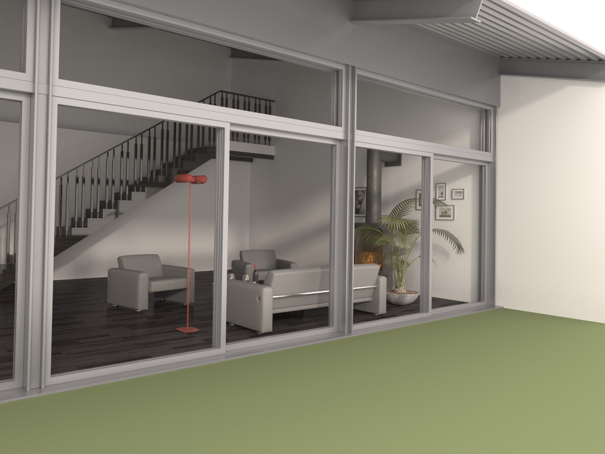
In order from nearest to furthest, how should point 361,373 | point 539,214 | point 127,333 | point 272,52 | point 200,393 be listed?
point 200,393, point 361,373, point 272,52, point 127,333, point 539,214

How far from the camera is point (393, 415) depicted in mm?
3534

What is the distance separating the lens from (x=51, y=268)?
398 cm

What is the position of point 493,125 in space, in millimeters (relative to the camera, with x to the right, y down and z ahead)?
(2937, -1255, 8045)

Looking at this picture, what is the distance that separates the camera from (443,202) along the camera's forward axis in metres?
8.83

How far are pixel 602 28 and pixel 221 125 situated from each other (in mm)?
5426

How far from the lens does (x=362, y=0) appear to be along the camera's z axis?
5862 millimetres

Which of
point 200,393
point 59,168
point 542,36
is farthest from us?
point 59,168

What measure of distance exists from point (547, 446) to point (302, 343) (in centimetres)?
273

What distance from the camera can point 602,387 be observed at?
13.8 ft

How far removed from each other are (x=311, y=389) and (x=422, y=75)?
4.45 m

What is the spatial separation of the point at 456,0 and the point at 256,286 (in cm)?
361

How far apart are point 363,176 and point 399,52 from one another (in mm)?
3960

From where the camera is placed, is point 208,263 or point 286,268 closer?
point 286,268

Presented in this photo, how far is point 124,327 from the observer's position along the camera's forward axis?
611 cm

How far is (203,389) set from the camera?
4006 mm

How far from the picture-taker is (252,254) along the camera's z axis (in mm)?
9349

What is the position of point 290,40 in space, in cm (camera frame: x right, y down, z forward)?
(-12, -172, 542)

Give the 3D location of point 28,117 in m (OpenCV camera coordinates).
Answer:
(-2.07, -0.67, 3.95)

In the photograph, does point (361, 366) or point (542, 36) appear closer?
point (361, 366)

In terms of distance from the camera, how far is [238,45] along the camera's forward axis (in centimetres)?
522

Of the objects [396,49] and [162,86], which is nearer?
[396,49]

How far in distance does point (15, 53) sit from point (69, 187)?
119 inches
